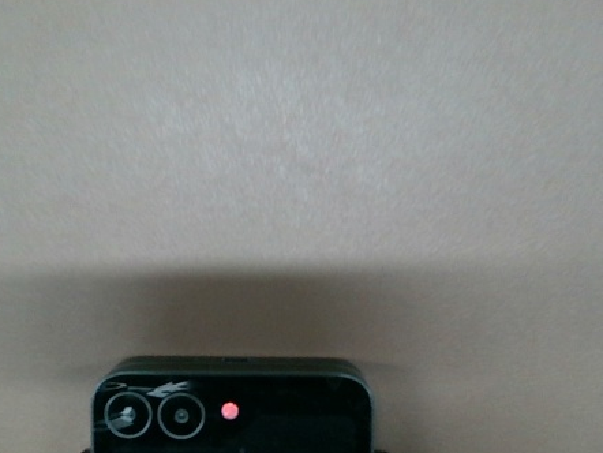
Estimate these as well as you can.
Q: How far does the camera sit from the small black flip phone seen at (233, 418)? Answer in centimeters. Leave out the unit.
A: 12.5
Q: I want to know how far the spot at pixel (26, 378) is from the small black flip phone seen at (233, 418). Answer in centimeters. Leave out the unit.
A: 5.9
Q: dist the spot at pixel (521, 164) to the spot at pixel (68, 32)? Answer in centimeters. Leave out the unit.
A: 12.2
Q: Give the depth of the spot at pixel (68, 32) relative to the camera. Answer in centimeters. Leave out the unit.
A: 13.6
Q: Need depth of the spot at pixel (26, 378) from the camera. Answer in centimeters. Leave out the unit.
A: 13.6
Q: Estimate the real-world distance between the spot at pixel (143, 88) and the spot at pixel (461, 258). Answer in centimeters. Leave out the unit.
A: 9.4
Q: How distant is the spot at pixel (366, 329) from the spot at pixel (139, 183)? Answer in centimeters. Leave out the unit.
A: 7.1
